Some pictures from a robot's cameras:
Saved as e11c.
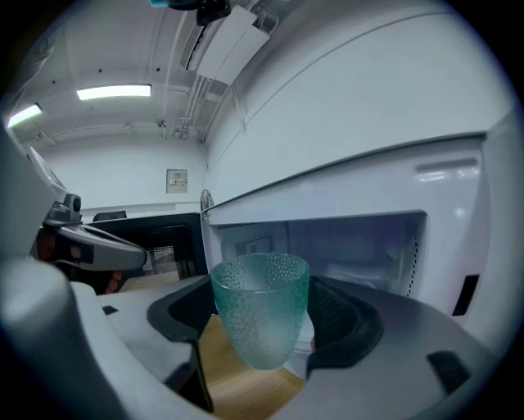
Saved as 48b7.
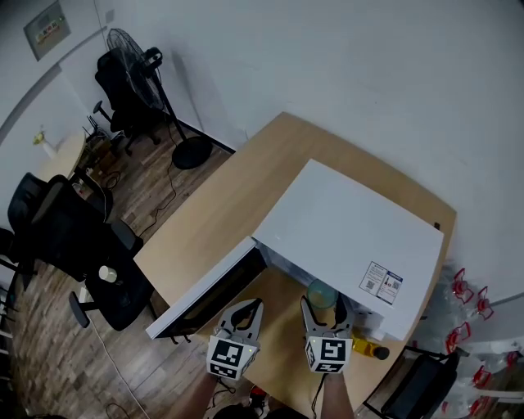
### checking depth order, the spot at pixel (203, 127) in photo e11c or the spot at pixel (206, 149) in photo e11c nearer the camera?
That's the spot at pixel (203, 127) in photo e11c.

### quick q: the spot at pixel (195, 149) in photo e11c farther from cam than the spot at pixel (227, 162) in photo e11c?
Yes.

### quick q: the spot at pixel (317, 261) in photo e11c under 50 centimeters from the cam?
Yes.

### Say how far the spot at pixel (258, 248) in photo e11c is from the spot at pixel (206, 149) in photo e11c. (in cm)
approx 309 centimeters

